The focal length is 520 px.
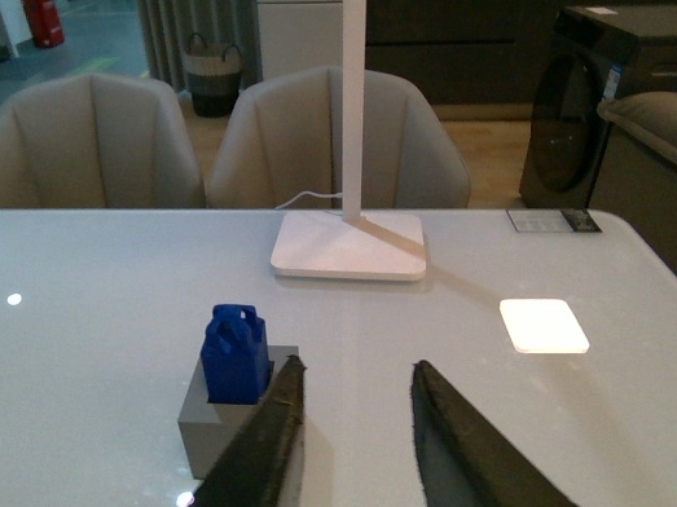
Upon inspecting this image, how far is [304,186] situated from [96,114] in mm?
442

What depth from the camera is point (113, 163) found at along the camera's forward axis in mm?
1022

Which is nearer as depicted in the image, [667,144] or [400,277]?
[400,277]

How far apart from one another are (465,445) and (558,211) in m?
0.88

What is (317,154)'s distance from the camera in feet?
3.34

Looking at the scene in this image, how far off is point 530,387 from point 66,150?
3.069 feet

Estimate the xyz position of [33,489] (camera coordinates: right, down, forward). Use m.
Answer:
(-0.267, 0.207, 0.432)

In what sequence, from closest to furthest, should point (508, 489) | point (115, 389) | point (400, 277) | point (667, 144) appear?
point (508, 489)
point (115, 389)
point (400, 277)
point (667, 144)

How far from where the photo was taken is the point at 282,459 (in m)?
0.07

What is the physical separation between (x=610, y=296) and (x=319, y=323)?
382 mm

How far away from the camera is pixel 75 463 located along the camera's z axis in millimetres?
453

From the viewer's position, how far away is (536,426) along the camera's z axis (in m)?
0.51

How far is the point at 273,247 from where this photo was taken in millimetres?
781

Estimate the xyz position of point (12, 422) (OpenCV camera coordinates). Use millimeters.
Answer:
(-324, 168, 490)

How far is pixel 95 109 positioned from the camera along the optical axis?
3.297ft

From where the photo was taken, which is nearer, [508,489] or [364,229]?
[508,489]

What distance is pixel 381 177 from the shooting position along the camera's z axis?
40.10 inches

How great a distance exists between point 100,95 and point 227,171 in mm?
327

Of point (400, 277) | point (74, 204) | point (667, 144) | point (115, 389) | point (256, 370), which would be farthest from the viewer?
point (667, 144)

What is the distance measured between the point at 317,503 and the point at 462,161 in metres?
0.71

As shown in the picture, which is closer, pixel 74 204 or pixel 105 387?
pixel 105 387

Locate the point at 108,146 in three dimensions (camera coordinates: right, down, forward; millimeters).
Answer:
(-464, -215, 1016)

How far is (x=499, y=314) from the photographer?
648mm
